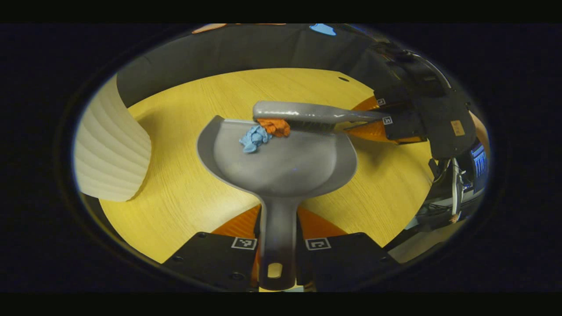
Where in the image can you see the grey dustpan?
(281,160)

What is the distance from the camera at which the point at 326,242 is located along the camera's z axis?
0.070 metres

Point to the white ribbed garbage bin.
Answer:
[109,154]

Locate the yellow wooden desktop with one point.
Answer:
(184,193)

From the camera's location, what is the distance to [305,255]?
0.193ft

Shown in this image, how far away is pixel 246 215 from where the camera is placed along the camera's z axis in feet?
0.374

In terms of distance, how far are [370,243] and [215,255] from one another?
9.2cm

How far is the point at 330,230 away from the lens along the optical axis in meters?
0.090

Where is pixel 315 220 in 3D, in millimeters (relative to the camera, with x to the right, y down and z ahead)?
(29, 58, 106)

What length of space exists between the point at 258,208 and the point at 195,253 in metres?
0.083

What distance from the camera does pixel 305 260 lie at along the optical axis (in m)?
0.055

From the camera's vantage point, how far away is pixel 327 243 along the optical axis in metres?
0.068

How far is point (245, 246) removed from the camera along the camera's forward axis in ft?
0.216

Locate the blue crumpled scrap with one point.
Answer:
[253, 138]

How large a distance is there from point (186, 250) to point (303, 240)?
0.246ft

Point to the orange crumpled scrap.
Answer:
(274, 126)

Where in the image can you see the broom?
(307, 115)

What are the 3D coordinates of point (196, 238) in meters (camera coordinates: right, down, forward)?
(-0.054, 0.058, 0.065)

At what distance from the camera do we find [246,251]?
2.43 inches
